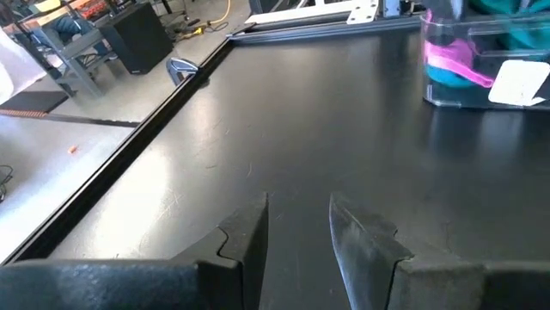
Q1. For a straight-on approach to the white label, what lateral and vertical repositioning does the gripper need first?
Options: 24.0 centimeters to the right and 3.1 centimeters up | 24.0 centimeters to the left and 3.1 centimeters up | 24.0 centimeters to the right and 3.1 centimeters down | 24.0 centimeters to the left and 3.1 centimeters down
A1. 24.0 centimeters to the right and 3.1 centimeters up

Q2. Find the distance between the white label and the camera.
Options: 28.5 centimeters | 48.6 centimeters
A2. 28.5 centimeters

